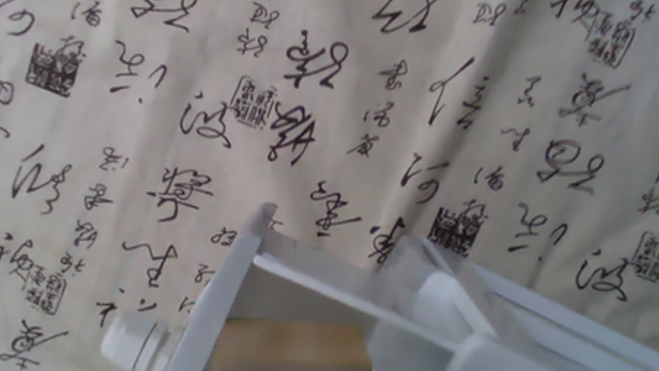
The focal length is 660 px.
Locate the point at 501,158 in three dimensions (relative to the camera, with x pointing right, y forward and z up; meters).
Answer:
(0.119, 0.463, 0.019)

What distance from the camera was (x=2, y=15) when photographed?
441 mm

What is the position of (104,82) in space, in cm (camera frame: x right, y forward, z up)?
(-15.5, 45.0, 7.1)

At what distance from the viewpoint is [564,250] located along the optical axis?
474 millimetres

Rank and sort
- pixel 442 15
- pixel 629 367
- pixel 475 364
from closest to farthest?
1. pixel 475 364
2. pixel 629 367
3. pixel 442 15

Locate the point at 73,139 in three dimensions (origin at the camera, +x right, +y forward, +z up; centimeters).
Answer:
(-17.8, 45.5, 3.2)

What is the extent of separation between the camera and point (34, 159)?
45.6 cm

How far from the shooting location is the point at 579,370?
0.34 meters

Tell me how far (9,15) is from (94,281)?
0.19 m

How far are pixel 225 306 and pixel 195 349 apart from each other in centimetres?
2.4

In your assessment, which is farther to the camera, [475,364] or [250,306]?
[250,306]

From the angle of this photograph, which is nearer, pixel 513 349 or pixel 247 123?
pixel 513 349

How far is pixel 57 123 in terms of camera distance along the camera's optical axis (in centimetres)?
45.3

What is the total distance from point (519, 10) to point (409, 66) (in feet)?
0.25

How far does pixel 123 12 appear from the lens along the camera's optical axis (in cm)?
44.2

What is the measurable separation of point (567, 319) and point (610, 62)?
0.580 ft

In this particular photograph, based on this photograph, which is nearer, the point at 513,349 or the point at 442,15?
the point at 513,349

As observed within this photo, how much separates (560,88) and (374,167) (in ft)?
0.44

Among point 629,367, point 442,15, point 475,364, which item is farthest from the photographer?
point 442,15

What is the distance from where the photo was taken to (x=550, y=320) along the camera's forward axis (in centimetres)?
45.8

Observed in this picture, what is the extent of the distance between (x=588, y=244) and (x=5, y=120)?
416mm

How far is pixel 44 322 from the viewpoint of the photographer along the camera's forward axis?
0.47 meters

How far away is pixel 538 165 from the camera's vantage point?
465 mm
